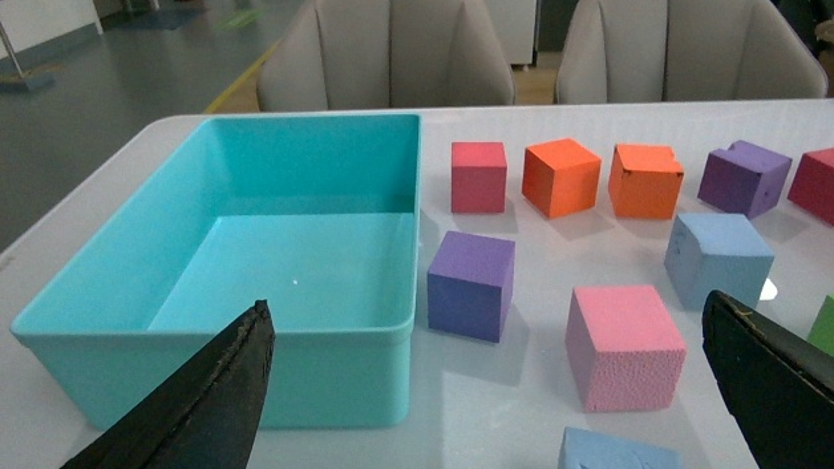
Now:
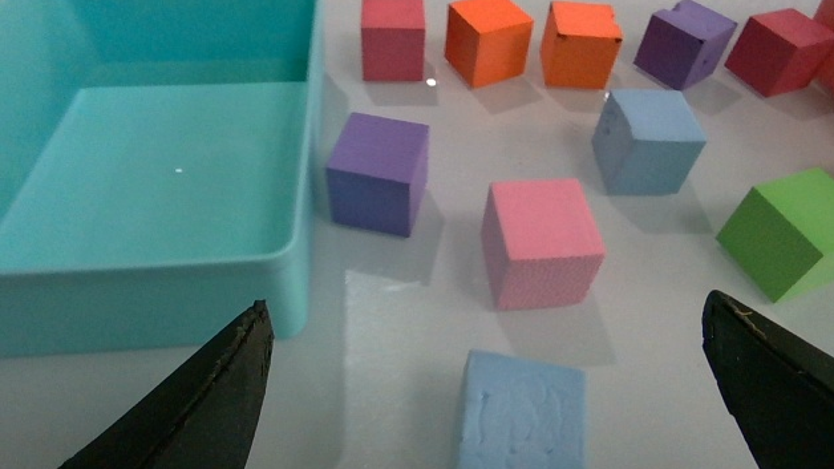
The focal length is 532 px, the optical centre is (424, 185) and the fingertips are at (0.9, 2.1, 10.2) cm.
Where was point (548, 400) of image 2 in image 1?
out of view
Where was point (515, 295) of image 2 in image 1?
[603, 393]
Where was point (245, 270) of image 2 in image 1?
[355, 343]
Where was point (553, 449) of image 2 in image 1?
out of view
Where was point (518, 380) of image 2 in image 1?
[613, 456]
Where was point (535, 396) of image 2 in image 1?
out of view
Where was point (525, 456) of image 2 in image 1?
out of view
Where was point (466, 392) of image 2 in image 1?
[565, 464]
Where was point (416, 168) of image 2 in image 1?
[506, 275]
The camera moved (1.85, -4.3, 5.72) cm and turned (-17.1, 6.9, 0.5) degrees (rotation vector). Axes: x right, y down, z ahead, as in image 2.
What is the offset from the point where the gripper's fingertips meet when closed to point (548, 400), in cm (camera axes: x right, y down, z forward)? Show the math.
Same point in image 1: out of view, so can't triangulate
Depth by eye ≈ 25.2 cm
Right of the camera = (x - centre x) × depth / focal length = (548 - 424) × 25.2 / 532 = 5.9 cm
Down from the camera = (y - centre y) × depth / focal length = (400 - 185) × 25.2 / 532 = 10.2 cm
From the fingertips = (right, down, depth) - fingertips = (5.9, 10.2, 25.2) - (0.9, 2.1, 10.2) = (5.0, 8.1, 15.0) cm
Between the fingers? no
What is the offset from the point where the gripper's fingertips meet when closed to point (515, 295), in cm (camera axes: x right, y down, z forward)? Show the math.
Same point in image 1: (603, 393)
Lens distortion: small
Corrected for the turn = (603, 393) rotated by (17.1, -6.9, -0.5) degrees = (526, 220)
Parallax in y = 220 - 295 = -75 px
Pixels from centre = 220 - 185 = 35 px
Depth = (focal length × move down - pixels from centre × move ahead) / parallax = (532 × (-4.3) - 35 × 5.72) / (-75) = (-2287.6 - 200.2) / (-75) = -2487.8 / (-75) = 33.2 cm
Right of the camera = (x - centre x) × depth / focal length = (515 - 424) × 33.2 / 532 = 5.7 cm
Down from the camera = (y - centre y) × depth / focal length = (295 - 185) × 33.2 / 532 = 6.9 cm
From the fingertips = (right, down, depth) - fingertips = (5.7, 6.9, 33.2) - (0.9, 2.1, 10.2) = (4.8, 4.8, 23.0) cm
Between the fingers? no
